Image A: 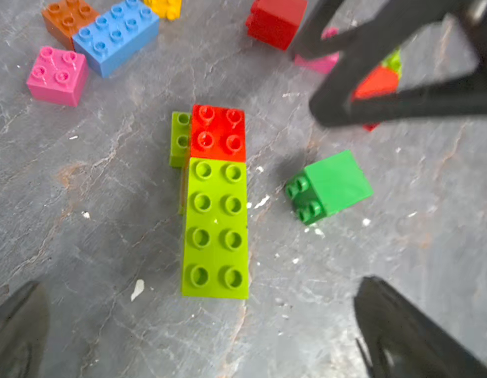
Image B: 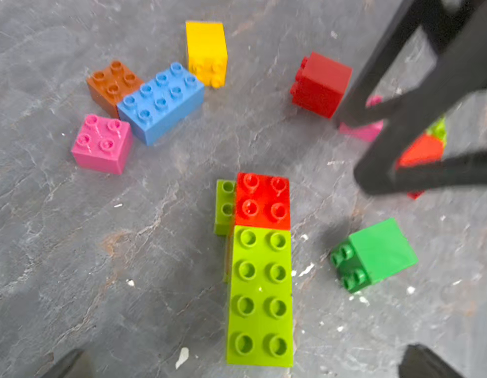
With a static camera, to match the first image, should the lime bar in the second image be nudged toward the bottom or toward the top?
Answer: toward the top
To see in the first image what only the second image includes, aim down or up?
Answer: up
